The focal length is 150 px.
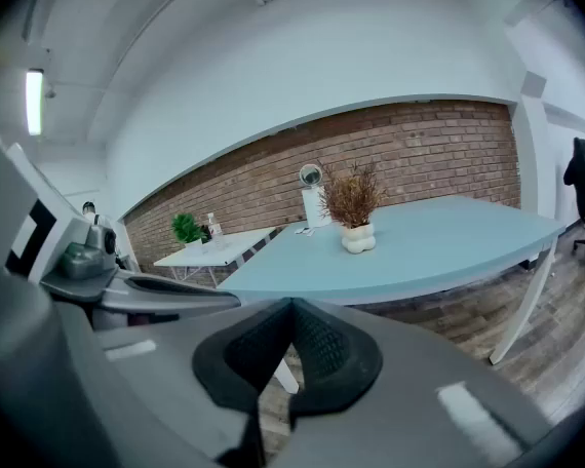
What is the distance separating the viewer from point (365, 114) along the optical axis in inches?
30.61

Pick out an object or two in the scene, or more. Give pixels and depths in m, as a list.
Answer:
- plant (354, 217): 0.404 m

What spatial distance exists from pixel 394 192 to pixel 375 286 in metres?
0.861

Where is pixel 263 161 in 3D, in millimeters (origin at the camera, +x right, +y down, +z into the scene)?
(-217, -533, 1059)

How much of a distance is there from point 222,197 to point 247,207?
0.270 meters

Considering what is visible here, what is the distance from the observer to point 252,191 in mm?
1154

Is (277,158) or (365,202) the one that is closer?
(365,202)

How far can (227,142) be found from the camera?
3.127ft

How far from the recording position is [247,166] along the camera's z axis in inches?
43.39

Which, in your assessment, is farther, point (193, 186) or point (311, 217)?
point (193, 186)

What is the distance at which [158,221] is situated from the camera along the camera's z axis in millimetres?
1643

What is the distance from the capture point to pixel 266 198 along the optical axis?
114.3 cm

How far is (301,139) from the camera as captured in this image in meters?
0.941

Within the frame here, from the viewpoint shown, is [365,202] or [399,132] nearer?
[365,202]

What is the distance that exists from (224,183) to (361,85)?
1.217 m

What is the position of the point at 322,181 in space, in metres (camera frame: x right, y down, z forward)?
(0.203, -0.352, 0.987)

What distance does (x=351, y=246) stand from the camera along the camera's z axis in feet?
1.421

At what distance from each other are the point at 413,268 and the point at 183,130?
5.635ft
